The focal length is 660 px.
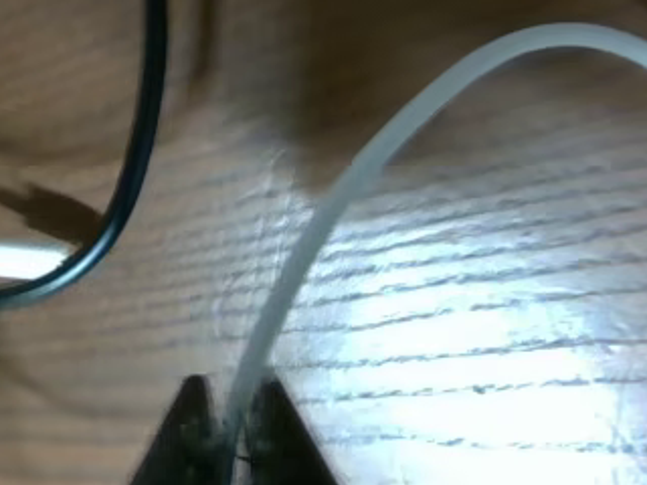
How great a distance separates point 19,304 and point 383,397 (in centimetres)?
8.8

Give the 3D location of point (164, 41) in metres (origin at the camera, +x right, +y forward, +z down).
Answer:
(-0.031, 0.123, -0.039)

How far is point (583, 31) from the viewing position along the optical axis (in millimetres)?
112

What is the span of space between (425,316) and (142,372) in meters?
0.068

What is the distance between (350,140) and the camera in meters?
0.125

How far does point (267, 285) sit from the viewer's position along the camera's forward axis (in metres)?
0.140

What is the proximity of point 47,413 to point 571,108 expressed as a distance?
14.1cm

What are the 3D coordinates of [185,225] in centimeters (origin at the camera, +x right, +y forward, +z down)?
(-3.0, 13.8, -0.4)

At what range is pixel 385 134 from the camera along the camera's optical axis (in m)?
0.124

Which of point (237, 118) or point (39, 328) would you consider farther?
point (39, 328)

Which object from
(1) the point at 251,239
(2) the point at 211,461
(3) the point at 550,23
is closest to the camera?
(2) the point at 211,461

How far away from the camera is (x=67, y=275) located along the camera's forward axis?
143mm

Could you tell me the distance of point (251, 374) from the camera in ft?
0.485

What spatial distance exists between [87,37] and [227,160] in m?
0.038

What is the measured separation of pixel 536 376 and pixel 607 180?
40 millimetres

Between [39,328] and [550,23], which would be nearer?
[550,23]

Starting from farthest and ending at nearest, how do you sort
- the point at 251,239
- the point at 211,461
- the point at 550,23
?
the point at 251,239, the point at 550,23, the point at 211,461

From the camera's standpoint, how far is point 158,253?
0.465 ft

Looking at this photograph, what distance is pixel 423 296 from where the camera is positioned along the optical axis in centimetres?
13.4

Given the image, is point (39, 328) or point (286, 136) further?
point (39, 328)

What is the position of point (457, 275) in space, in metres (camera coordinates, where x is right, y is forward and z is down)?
(0.025, 0.131, 0.006)

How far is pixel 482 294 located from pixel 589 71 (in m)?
0.044

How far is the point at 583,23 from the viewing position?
11.2cm
